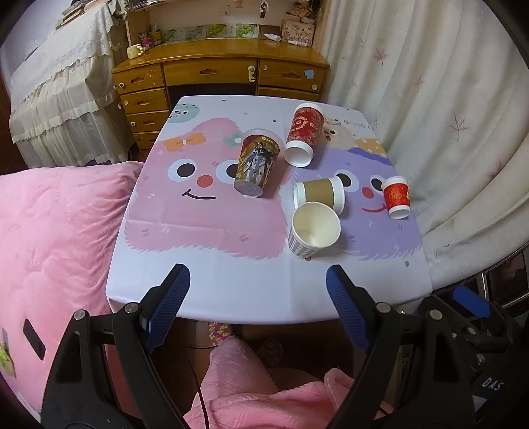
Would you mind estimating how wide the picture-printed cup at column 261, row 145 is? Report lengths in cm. 6.6 centimetres
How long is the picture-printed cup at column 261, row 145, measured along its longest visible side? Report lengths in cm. 13.5 centimetres
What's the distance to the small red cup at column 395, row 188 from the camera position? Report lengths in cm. 37.5 centimetres
